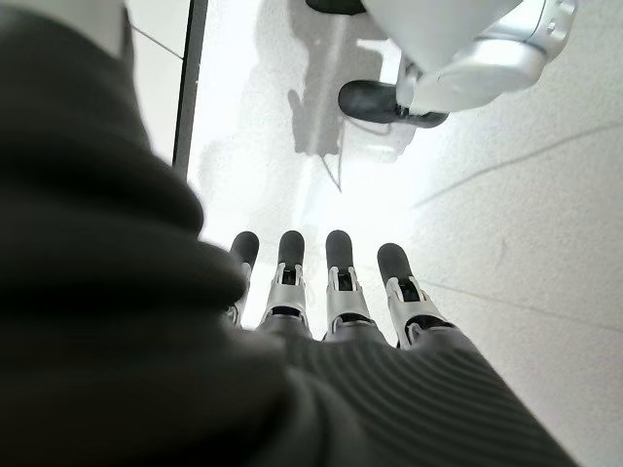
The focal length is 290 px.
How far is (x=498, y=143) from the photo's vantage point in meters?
0.50

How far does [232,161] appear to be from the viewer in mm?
587

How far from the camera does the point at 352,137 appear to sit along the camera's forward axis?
21.36 inches

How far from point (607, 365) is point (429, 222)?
424 mm

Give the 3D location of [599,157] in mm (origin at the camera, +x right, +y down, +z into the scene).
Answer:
(514, -132, 465)

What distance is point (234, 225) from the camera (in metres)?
0.62

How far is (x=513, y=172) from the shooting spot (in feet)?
1.64

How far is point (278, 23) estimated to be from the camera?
52.5 cm

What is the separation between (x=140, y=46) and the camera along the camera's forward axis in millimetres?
383

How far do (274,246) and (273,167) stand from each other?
16.2 centimetres

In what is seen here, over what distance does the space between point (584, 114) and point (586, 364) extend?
45.0 centimetres

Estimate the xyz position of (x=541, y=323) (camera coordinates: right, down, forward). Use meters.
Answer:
(0.473, 0.161, 0.535)

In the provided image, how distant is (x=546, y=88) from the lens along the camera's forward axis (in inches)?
18.33

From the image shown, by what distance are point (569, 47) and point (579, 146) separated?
0.16 m

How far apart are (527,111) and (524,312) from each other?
0.36 m

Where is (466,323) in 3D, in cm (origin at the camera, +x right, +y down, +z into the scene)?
(35.0, 16.9, 56.5)

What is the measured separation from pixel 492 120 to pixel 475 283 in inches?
11.53

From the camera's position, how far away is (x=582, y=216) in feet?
1.60
